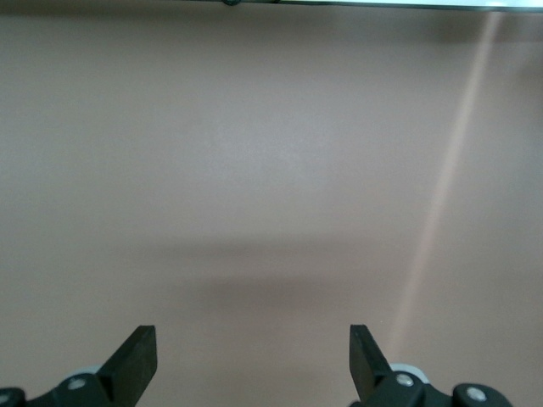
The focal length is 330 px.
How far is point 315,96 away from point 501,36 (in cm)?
33.3

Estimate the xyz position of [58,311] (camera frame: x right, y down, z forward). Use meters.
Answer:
(-0.365, 0.177, 0.550)

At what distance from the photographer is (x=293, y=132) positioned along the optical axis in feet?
1.80

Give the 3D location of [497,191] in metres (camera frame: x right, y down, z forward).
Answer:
(0.390, -0.028, 0.569)

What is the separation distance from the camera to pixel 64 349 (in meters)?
0.55

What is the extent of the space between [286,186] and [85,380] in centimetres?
46.5

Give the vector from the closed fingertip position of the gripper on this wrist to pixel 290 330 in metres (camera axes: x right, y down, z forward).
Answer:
(0.039, 0.151, 0.403)

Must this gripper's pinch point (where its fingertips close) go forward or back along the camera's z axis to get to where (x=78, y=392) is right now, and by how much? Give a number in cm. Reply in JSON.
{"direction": "back", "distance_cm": 6.5}

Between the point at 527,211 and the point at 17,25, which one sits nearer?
the point at 17,25

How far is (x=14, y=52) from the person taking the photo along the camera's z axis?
0.52 metres

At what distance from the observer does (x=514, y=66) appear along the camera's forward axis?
1.829ft

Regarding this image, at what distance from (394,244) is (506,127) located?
0.28m

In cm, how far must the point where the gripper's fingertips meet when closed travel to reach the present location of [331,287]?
42.4

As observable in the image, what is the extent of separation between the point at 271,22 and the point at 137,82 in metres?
0.24

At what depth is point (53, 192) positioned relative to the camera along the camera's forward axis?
54.0cm

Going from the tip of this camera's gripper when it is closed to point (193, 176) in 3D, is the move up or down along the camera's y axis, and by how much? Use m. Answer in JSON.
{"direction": "up", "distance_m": 0.113}

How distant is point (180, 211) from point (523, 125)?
0.61m

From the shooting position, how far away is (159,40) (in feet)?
1.75

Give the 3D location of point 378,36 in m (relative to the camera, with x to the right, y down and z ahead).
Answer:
(0.175, -0.286, 0.546)

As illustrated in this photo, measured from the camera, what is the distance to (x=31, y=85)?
20.80 inches

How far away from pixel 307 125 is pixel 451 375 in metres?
0.51

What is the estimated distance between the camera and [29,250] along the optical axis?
543 millimetres

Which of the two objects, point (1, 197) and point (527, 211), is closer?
point (1, 197)

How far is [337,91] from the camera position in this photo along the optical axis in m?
0.55
